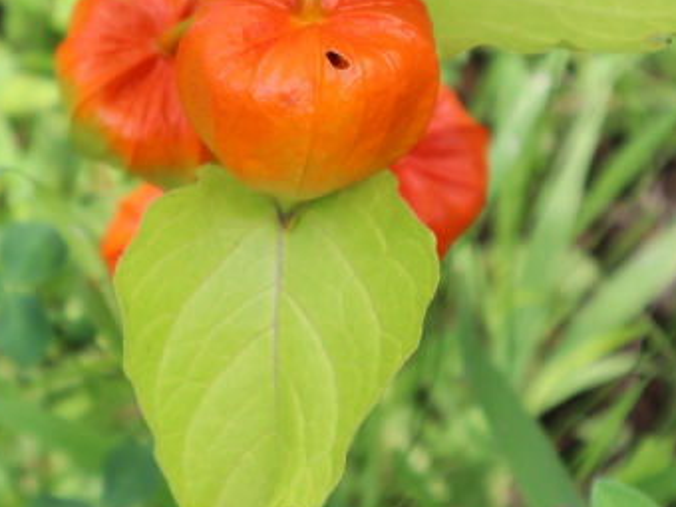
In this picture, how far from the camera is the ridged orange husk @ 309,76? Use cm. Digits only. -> 31.3
